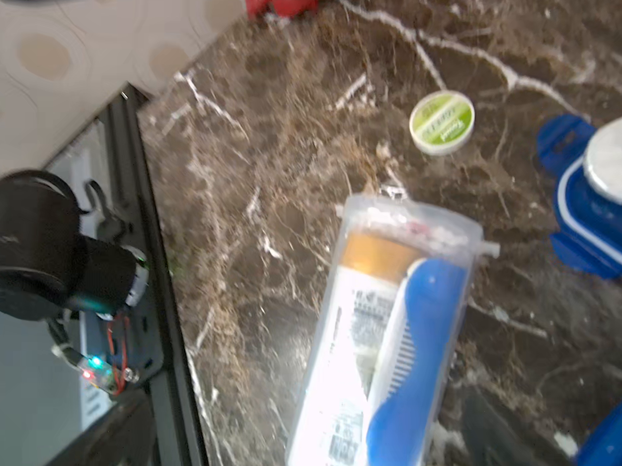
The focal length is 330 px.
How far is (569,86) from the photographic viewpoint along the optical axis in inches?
8.86

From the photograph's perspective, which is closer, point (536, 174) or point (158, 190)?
point (536, 174)

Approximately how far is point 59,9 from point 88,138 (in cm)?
15.9

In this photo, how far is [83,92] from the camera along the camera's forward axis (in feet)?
1.592

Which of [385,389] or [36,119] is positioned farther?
[36,119]

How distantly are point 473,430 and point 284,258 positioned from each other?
0.204m

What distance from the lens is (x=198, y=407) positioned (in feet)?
0.905

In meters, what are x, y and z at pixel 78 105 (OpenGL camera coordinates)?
(-0.357, 0.183, -0.497)

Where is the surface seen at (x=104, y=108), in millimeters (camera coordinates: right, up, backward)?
(-324, 182, -507)

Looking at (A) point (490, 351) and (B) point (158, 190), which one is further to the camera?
(B) point (158, 190)

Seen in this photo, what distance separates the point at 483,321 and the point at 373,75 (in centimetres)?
21.3

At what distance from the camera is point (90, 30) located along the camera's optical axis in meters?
0.433

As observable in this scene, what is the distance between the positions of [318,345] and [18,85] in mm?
545

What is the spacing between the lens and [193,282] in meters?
0.320

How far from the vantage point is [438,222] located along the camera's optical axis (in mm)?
161

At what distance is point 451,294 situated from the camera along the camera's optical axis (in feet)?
0.530

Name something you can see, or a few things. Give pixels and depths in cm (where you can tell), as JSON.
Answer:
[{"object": "gold-capped bottle", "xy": [347, 350], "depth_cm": 16.7}, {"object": "clear jar", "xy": [378, 334]}]

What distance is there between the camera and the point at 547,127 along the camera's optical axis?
0.700ft
